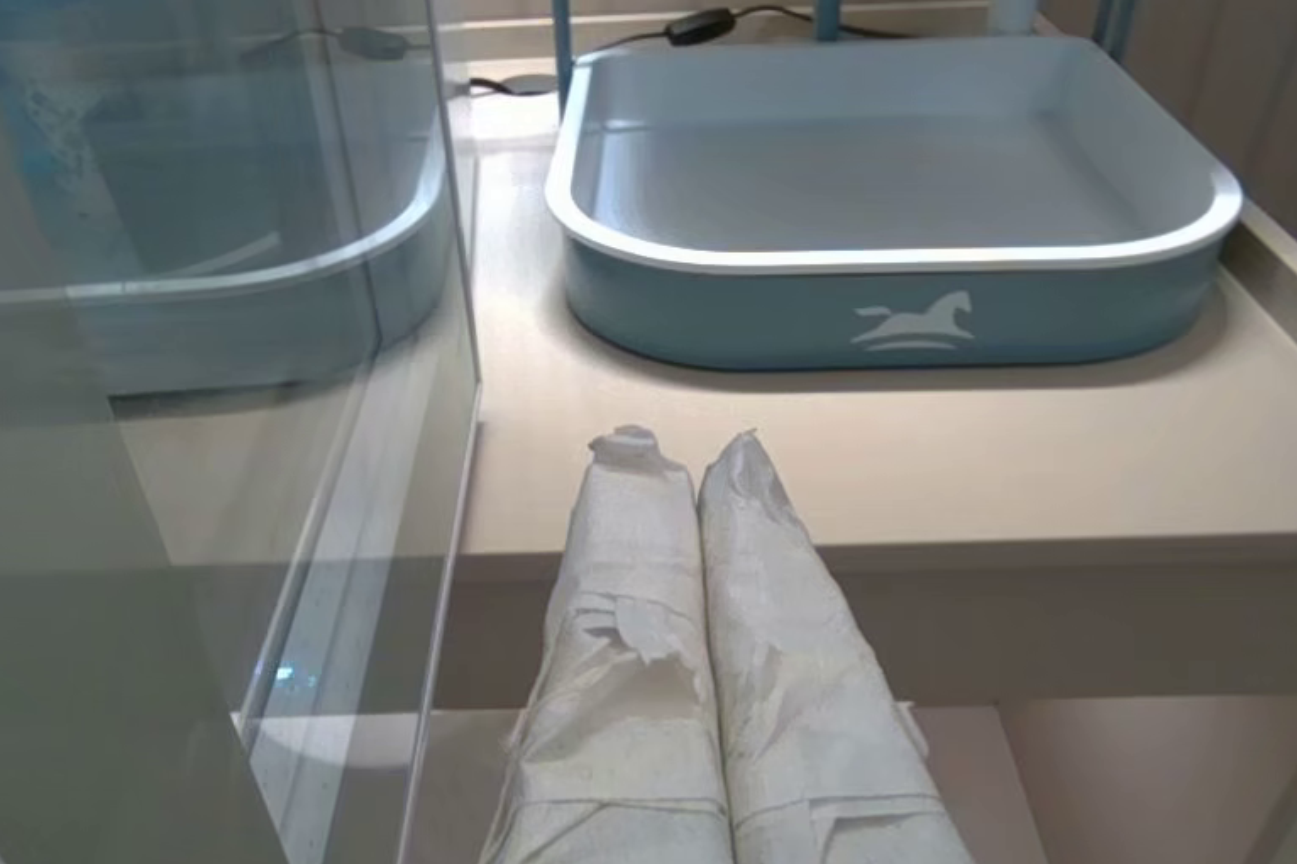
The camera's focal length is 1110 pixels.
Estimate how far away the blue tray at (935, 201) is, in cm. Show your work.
Real span ≈ 33.4 cm
Edges: (553, 211), (1240, 194)
Span in the image = √((1240 − 553)² + (211 − 194)²) = 687 px
Depth = focal length × real span ÷ span in the image = 1110 × 33.4 ÷ 687 = 54.0 cm
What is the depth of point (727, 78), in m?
0.77
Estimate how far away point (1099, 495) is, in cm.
45.4
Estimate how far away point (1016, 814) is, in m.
0.93
